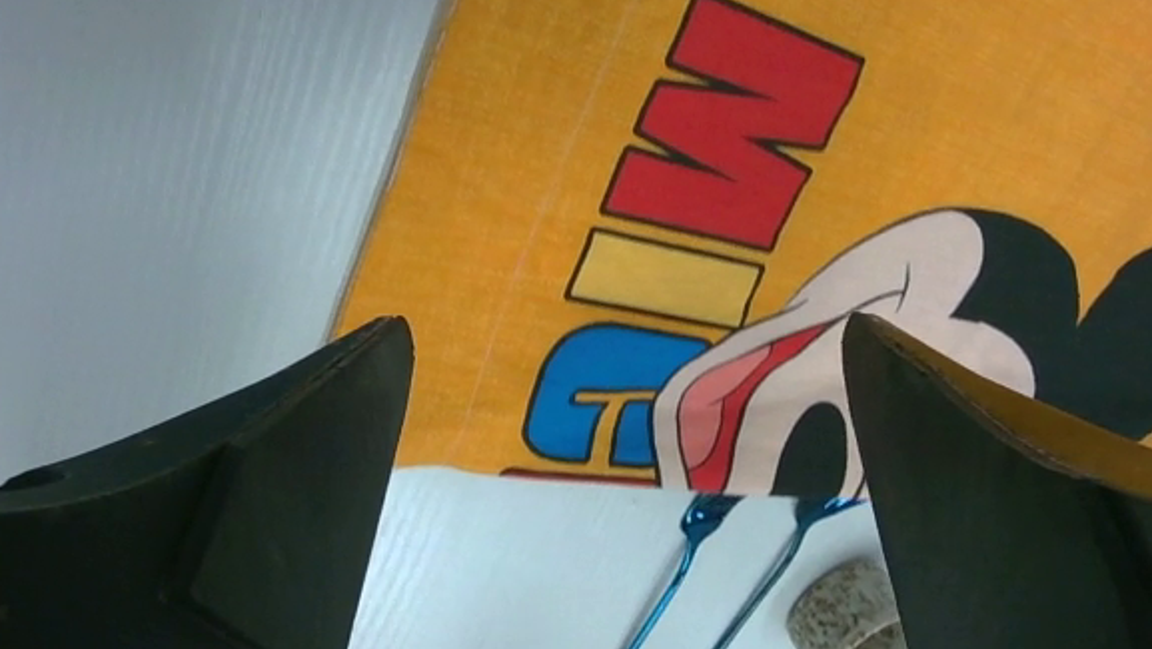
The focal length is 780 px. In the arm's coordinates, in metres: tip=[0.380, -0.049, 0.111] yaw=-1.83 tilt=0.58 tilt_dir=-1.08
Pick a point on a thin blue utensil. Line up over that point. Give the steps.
Thin blue utensil: at (709, 508)
Where the gripper would land: (490, 168)
Error right in the image: about 0.087 m
Error up in the image: about -0.186 m
Image right, in the arm's axes = (cos(yaw), sin(yaw)) = (cos(-1.83), sin(-1.83)) = (-0.256, -0.967)
Image up, in the arm's axes = (-sin(yaw), cos(yaw)) = (0.967, -0.256)
Move = error right * image right + error up * image up = 0.087 * (-0.256, -0.967) + (-0.186) * (0.967, -0.256) = (-0.202, -0.037) m
Goal = tip + move = (0.380, -0.049) + (-0.202, -0.037) = (0.178, -0.086) m
Distance to move = sqrt((-0.202)^2 + (-0.037)^2) = 0.205 m
Lined up before moving (within 0.02 m)? 0.205 >= 0.02, so no
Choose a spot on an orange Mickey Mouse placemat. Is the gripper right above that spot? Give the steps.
Orange Mickey Mouse placemat: at (823, 38)
Where the gripper would land: (490, 168)
Error right in the image: about 0.109 m
Error up in the image: about 0.026 m
Image right, in the arm's axes = (cos(yaw), sin(yaw)) = (cos(-1.83), sin(-1.83)) = (-0.256, -0.967)
Image up, in the arm's axes = (-sin(yaw), cos(yaw)) = (0.967, -0.256)
Move = error right * image right + error up * image up = 0.109 * (-0.256, -0.967) + 0.026 * (0.967, -0.256) = (-0.003, -0.112) m
Goal = tip + move = (0.380, -0.049) + (-0.003, -0.112) = (0.377, -0.161) m
Distance to move = sqrt((-0.003)^2 + (-0.112)^2) = 0.112 m
Lined up (within 0.02 m)? 0.112 >= 0.02, so no
